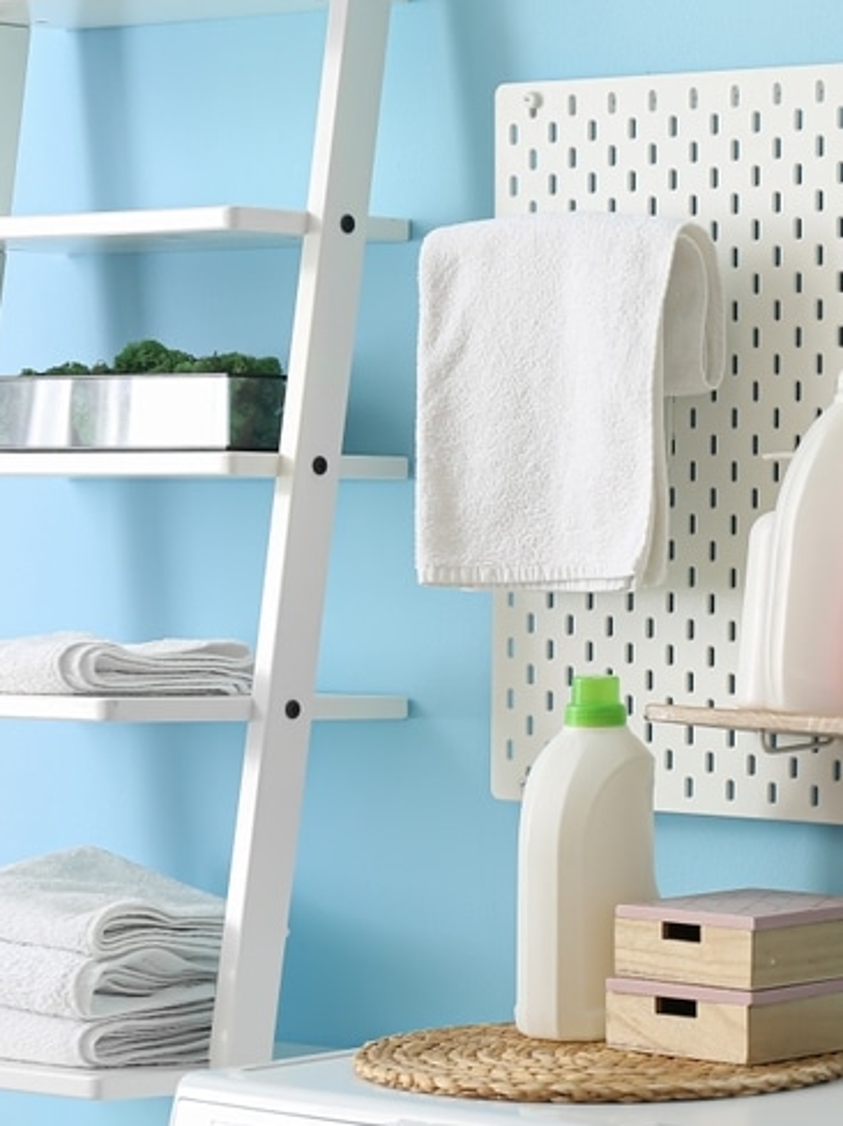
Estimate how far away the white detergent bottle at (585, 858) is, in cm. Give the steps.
Edge pixels: (589, 674), (585, 1042)
Physical size ≈ 27.6 cm
Apparent size = √((589 − 585)² + (1042 − 674)²) = 368 px
Focal length ≈ 2810 px
Distance from the camera = focal length × physical size ÷ apparent size = 2810 × 27.6 ÷ 368 = 210.8 cm
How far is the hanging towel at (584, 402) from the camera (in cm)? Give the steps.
Edge pixels: (570, 213), (570, 591)
Physical size ≈ 30.9 cm
Apparent size = 591 − 213 = 378 px
Distance from the camera = focal length × physical size ÷ apparent size = 2810 × 30.9 ÷ 378 = 229.7 cm
